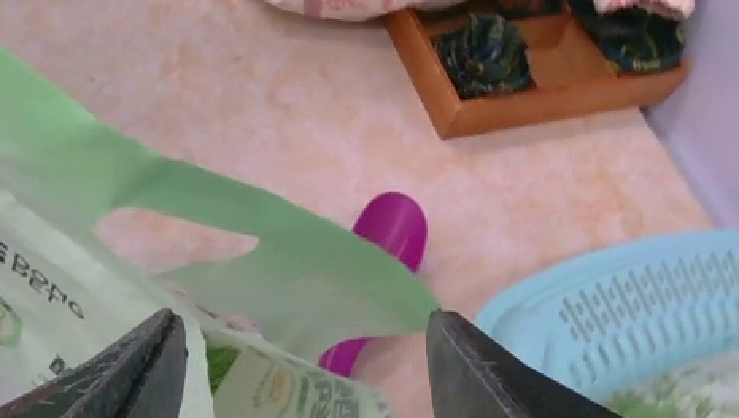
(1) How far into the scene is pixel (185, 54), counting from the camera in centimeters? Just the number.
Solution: 63.4
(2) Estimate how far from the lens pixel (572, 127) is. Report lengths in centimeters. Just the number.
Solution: 69.0
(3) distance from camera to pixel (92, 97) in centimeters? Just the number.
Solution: 58.7
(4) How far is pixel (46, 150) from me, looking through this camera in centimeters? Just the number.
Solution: 18.7
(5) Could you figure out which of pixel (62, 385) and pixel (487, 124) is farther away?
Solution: pixel (487, 124)
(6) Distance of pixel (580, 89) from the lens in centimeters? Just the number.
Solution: 65.6
